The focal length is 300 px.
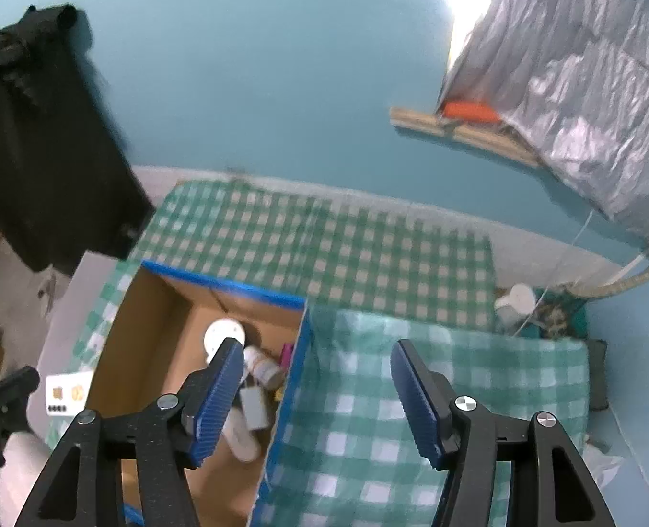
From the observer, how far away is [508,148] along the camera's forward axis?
57.3cm

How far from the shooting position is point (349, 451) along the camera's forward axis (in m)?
0.31

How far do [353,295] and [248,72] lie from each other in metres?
0.65

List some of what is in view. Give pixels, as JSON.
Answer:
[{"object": "tin", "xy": [224, 334]}]

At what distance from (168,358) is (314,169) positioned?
0.68 m

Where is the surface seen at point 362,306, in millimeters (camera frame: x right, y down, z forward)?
(101, 115, 775)

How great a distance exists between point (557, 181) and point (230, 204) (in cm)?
103.1

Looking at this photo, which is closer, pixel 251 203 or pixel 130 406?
pixel 130 406

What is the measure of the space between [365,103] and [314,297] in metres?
0.51

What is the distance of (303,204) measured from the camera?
0.93m

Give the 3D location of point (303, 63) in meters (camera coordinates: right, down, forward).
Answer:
(-0.045, -0.462, 0.568)

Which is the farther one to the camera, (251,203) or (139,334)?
(251,203)

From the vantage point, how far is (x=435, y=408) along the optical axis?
72mm

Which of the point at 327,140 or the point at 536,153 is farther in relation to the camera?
the point at 327,140

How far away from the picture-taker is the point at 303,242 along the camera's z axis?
0.85 m

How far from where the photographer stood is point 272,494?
11.08 inches

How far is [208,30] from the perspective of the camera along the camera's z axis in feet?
1.66

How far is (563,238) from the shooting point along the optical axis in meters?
0.77
